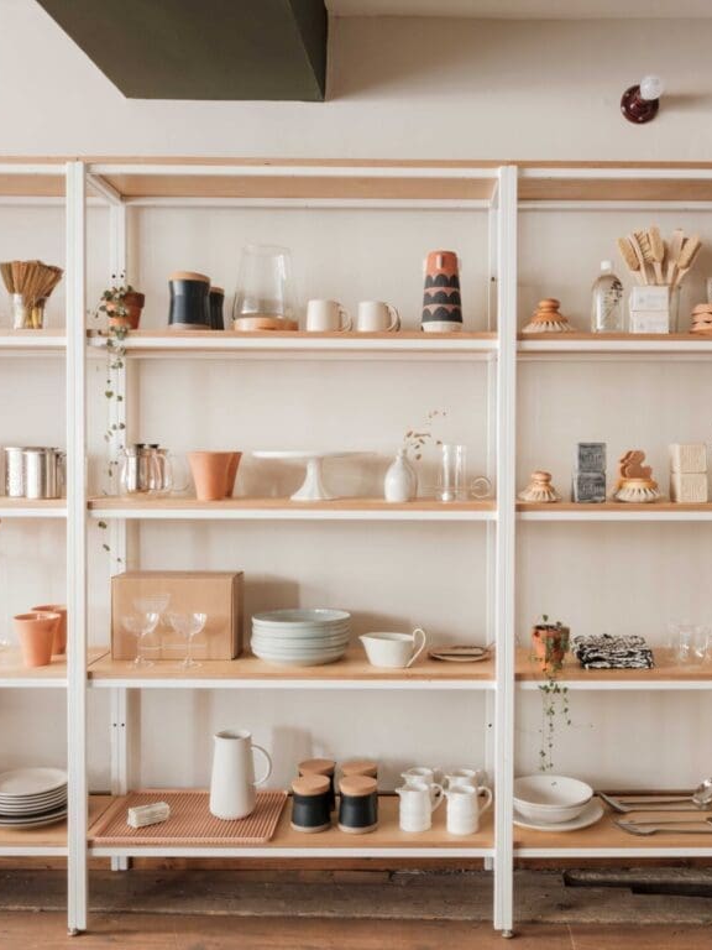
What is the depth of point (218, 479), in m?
2.410
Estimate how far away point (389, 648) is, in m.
2.416
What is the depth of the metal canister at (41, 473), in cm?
243.9
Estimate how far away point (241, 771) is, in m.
2.475
